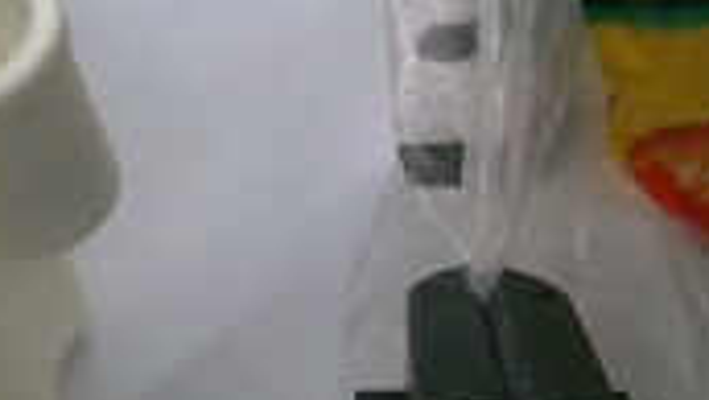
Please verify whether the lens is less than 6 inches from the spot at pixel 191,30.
No
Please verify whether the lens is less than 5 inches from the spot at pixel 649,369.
Yes
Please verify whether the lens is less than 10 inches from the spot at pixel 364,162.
Yes
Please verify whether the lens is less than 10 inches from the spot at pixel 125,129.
Yes
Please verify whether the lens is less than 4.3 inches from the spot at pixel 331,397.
No
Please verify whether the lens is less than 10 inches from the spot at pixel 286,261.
Yes
